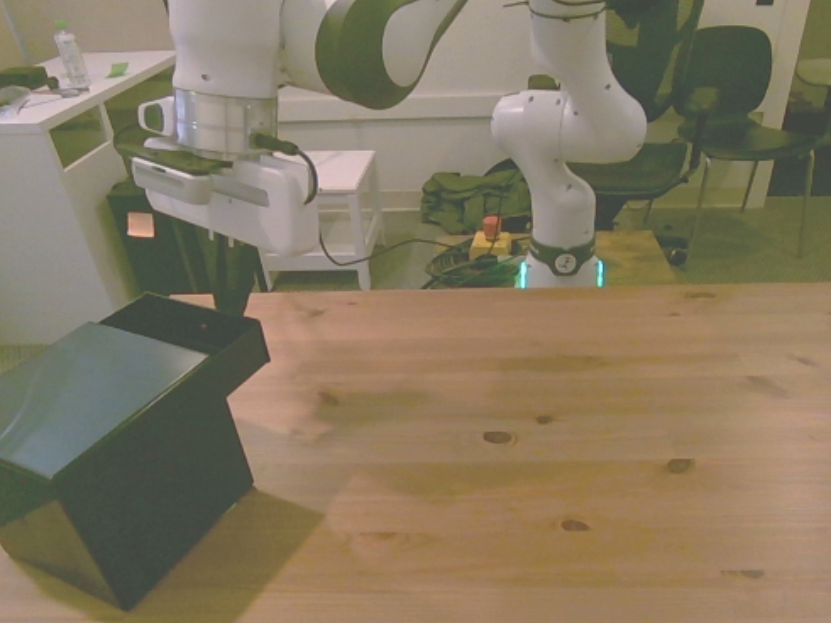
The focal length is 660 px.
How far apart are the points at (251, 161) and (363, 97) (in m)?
0.109
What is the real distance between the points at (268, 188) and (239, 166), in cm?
3.6
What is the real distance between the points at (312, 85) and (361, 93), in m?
0.064
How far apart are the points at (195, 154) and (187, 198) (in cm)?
5.3
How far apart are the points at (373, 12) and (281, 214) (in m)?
0.177
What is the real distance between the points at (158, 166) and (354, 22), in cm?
23.9
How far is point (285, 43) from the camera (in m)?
0.575
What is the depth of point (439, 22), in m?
0.597
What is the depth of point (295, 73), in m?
0.593
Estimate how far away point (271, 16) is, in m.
0.539
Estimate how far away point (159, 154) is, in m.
0.617
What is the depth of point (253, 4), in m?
0.521
